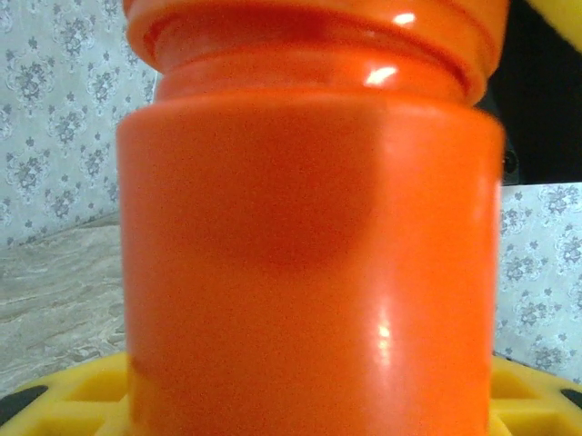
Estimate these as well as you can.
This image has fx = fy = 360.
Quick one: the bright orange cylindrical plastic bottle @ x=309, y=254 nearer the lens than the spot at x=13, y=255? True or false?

True

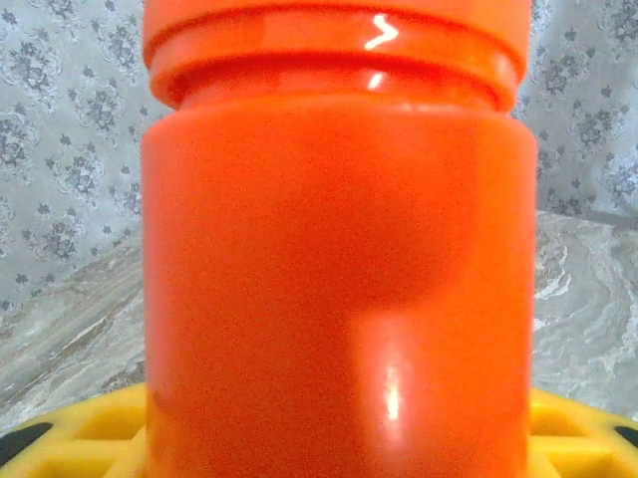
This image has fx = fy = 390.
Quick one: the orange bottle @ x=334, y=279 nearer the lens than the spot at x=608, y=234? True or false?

True

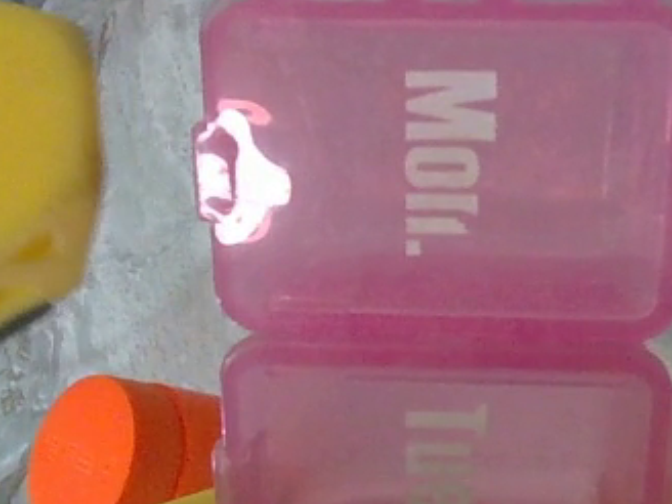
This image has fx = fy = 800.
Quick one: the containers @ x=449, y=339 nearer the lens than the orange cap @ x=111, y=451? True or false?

True

